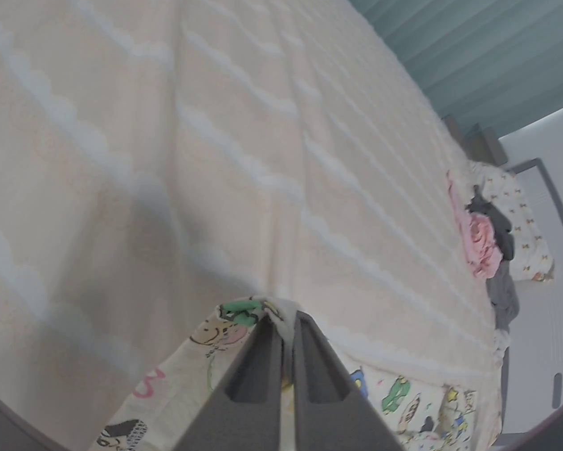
Of the two, point [131, 163] and point [343, 79], which one is farther back? Looks like point [343, 79].
Camera-to-point [461, 143] range? About 1.219m from the camera.
Camera-wise, point [416, 96] or point [165, 6], which is closer? I'd say point [165, 6].
what depth is point [207, 29] at Maybe 0.174m.
If I'm looking through this camera, how far away is point [190, 190]? Around 0.138m.
So how far is point [461, 143] from point [165, 6]? I'd say 1.725m.
